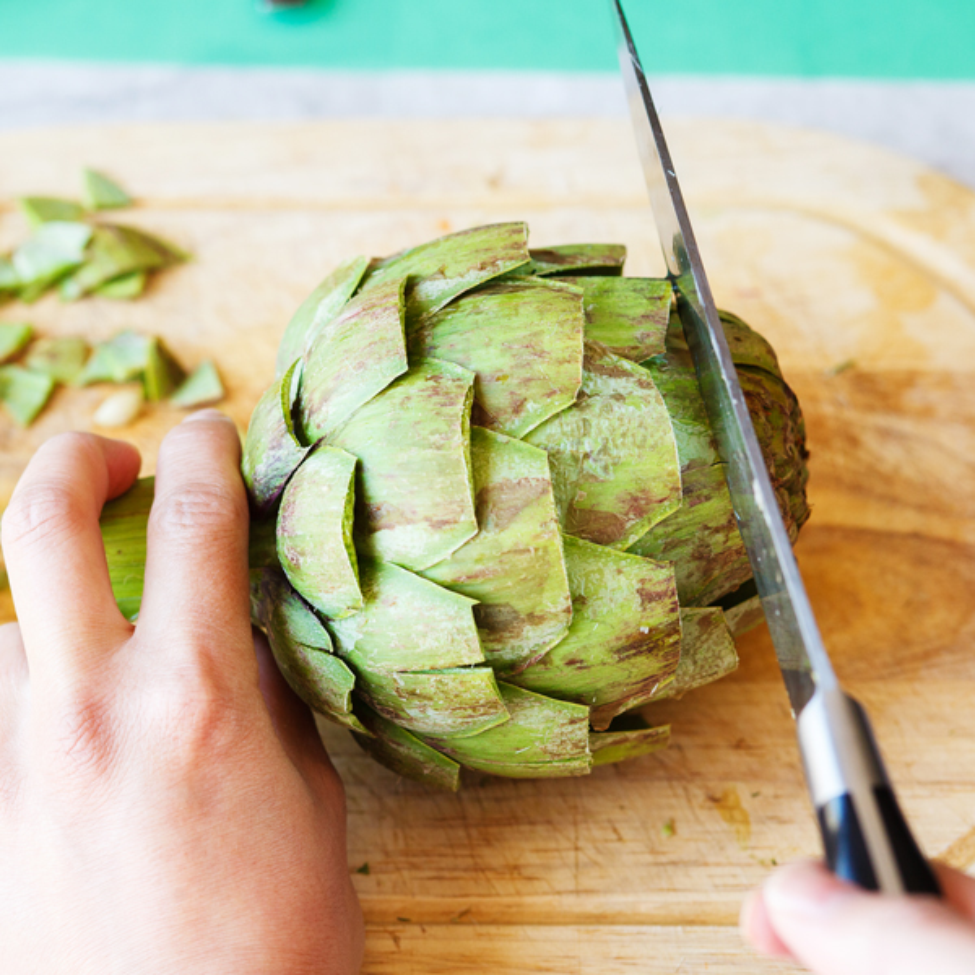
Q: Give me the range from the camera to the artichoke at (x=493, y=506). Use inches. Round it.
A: 10 inches
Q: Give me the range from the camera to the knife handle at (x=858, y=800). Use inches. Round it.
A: 8 inches
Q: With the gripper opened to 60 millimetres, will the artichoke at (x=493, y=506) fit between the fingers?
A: No
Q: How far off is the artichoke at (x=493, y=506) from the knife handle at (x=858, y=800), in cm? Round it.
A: 9 centimetres
